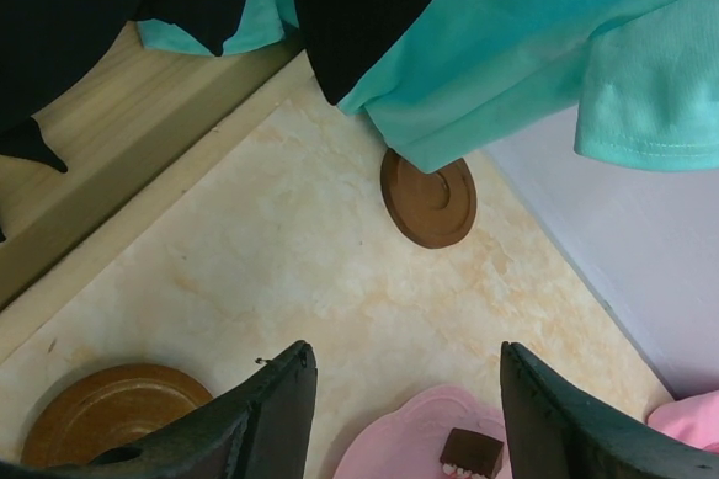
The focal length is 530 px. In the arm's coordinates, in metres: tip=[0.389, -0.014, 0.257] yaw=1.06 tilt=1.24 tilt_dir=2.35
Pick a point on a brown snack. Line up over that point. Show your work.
Brown snack: at (472, 457)
Where the gripper would land: (171, 396)
Gap right in the image ≈ 0.233 m
Gap up in the image ≈ -0.040 m
Image right, in the arm's axes = (cos(yaw), sin(yaw)) = (cos(1.06), sin(1.06)) = (0.489, 0.872)
Image up, in the arm's axes = (-sin(yaw), cos(yaw)) = (-0.872, 0.489)
Move = gap right × image right + gap up × image up = 0.233 × (0.489, 0.872) + (-0.040) × (-0.872, 0.489) = (0.149, 0.184) m
Target = tip + move = (0.389, -0.014) + (0.149, 0.184) = (0.538, 0.170) m
Length of the move = √(0.149² + 0.184²) = 0.237 m
Lined up to begin with (within 0.02 m)? 0.237 ≥ 0.02, so no
